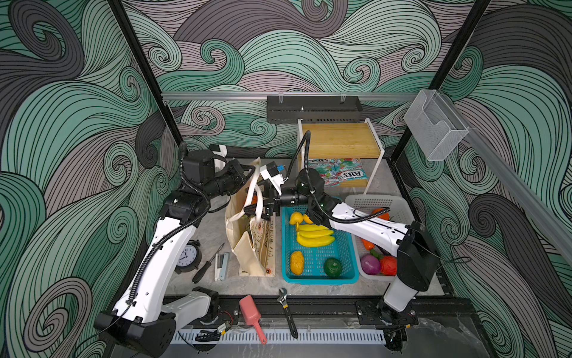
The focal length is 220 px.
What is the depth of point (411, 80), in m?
0.932
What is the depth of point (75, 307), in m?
0.598
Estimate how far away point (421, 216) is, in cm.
105.0
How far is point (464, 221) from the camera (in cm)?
81.0
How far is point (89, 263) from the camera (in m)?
0.641
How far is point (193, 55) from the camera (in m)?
0.853
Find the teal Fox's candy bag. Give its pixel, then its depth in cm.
(345, 169), 93.2 cm
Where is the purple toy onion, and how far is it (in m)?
(370, 265), 0.797 m
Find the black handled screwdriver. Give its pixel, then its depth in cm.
(206, 266), 84.5 cm
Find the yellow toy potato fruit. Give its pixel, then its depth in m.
(297, 261), 0.819 m
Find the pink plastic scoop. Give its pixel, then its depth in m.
(250, 312), 0.732 m
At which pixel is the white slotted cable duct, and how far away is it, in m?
(374, 336), 0.712 m
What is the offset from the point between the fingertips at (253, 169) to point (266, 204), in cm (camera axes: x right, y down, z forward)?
4.5, 9.8, -10.2
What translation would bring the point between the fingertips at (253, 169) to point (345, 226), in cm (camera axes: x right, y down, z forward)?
24.9, 15.2, -12.0
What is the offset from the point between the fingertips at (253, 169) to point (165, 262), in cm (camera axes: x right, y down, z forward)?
-13.2, 18.4, -27.0
